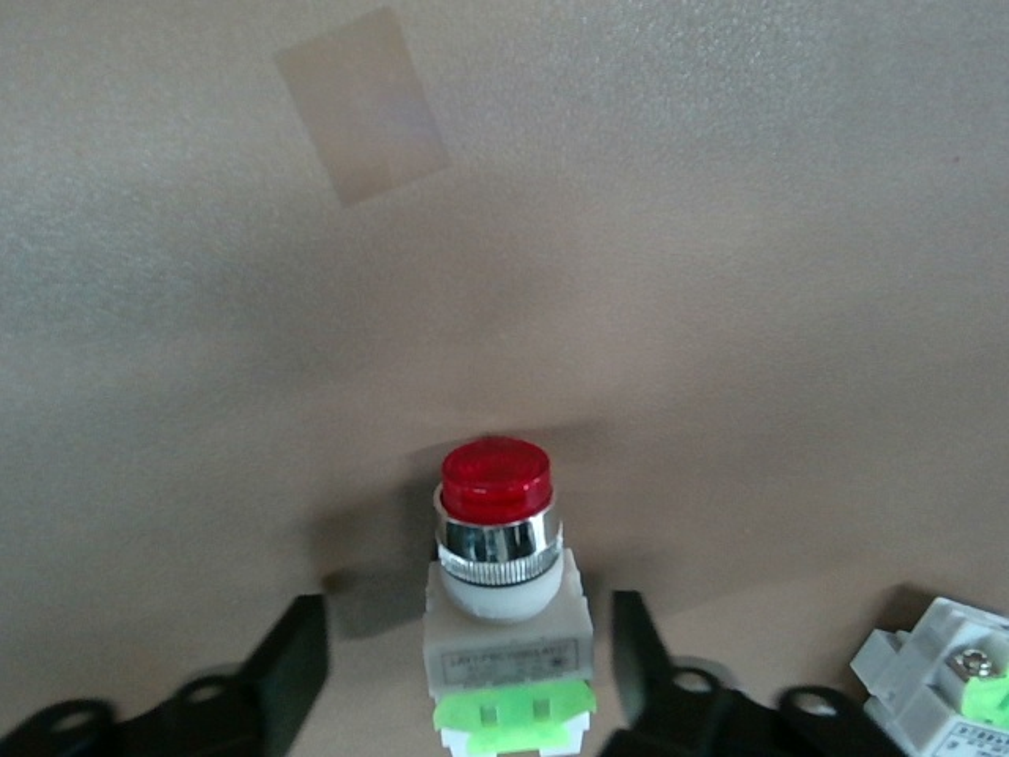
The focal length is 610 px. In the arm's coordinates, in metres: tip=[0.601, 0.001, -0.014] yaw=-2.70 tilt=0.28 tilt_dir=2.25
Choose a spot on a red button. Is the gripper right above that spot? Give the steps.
Red button: pixel (497, 609)
Going straight down, the gripper lands at: (471, 616)
Error right in the picture ≈ 0.007 m
Error up in the picture ≈ 0.023 m
Picture right, in the arm's axes = (cos(yaw), sin(yaw)) = (cos(-2.70), sin(-2.70)) = (-0.904, -0.427)
Picture up, in the arm's axes = (-sin(yaw), cos(yaw)) = (0.427, -0.904)
Move = error right · picture right + error up · picture up = 0.007 · (-0.904, -0.427) + 0.023 · (0.427, -0.904) = (0.003, -0.024) m
Goal = tip + move = (0.601, 0.001) + (0.003, -0.024) = (0.604, -0.023) m
Distance to move = √(0.003² + (-0.024)²) = 0.024 m
Lined up (within 0.02 m)? 0.024 ≥ 0.02, so no
